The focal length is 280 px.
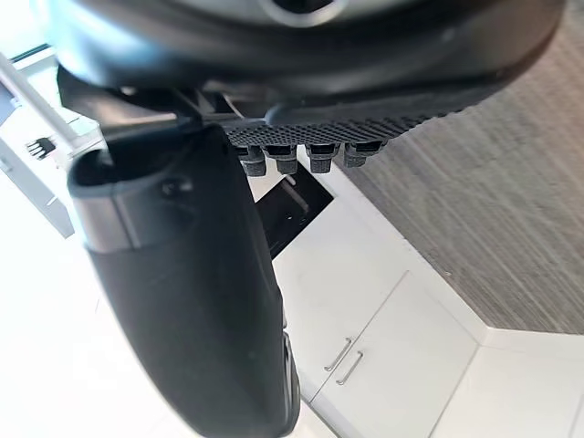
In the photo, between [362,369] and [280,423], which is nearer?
[280,423]

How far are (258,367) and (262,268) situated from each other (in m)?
0.022

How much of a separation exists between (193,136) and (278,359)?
0.181 feet

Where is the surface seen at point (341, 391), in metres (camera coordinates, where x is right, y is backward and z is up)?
(0.148, -0.945, -0.571)

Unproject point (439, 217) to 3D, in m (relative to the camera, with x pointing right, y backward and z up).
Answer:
(0.532, -1.044, 0.022)

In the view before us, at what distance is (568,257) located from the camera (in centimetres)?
78.4

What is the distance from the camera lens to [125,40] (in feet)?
0.145

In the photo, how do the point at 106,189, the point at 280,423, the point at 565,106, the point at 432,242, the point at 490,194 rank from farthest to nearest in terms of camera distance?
the point at 432,242
the point at 490,194
the point at 565,106
the point at 280,423
the point at 106,189

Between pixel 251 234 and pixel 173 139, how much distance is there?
25 mm

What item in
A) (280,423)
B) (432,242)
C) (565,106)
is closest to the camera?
(280,423)

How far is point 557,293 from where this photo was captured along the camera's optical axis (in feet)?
2.927

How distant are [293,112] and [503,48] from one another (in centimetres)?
4.0

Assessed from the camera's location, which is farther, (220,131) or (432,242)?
(432,242)

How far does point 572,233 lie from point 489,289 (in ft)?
1.459

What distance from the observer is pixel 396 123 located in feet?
0.248

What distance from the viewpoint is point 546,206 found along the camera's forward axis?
73.6 cm

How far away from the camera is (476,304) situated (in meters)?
1.218

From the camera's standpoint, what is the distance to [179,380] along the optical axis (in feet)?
0.185

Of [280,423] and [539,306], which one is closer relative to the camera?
[280,423]

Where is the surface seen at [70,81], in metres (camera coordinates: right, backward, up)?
(-0.042, -0.050, 0.026)

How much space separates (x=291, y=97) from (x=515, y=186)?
3.046 ft

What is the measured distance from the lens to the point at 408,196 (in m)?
1.084

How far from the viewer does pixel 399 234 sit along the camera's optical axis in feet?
3.858
